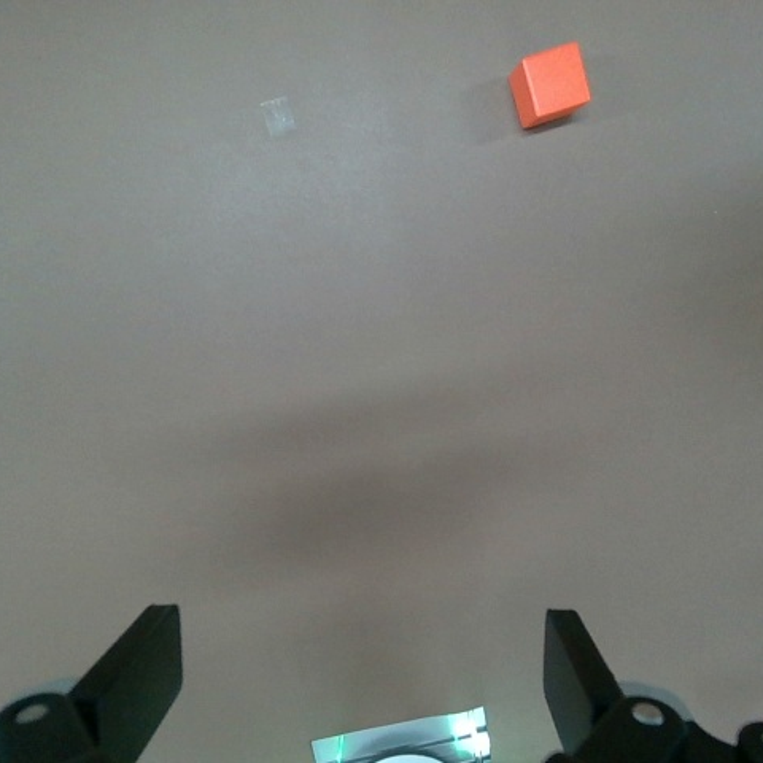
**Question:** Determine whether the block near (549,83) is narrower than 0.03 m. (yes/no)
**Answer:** no

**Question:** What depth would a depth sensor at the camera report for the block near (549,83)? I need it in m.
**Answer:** 0.521 m

